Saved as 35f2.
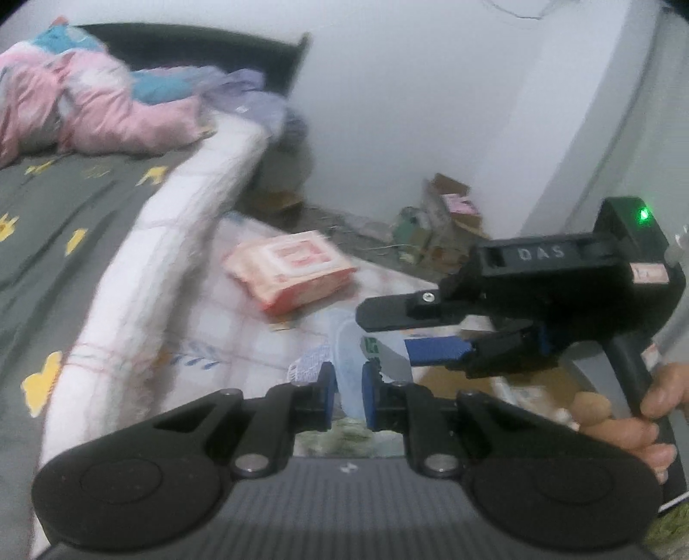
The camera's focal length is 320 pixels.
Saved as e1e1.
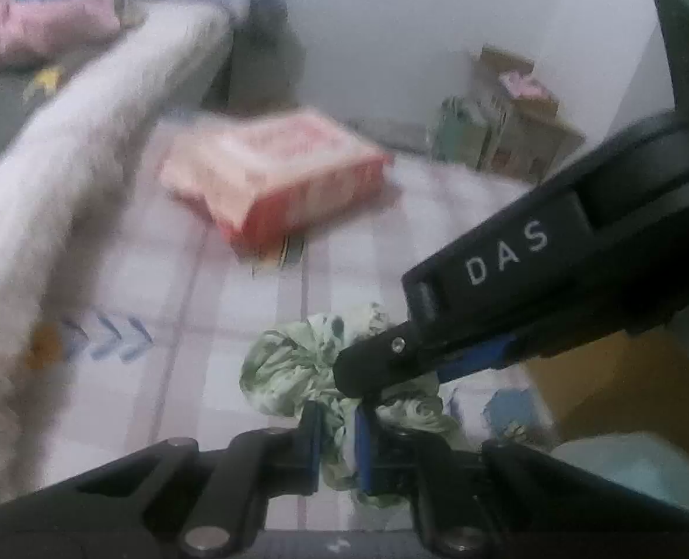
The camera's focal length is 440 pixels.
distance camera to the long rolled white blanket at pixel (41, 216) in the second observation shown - 21.8 centimetres
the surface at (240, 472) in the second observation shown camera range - 7.6 centimetres
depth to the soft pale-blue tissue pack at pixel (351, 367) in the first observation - 13.6 centimetres
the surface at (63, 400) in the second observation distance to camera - 18.9 centimetres
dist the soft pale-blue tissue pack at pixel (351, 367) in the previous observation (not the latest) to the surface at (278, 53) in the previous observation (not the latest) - 170.0 centimetres
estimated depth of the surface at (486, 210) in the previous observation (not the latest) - 168.5 centimetres
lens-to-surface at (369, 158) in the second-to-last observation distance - 170.9 centimetres
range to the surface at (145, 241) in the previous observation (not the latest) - 33.7 centimetres
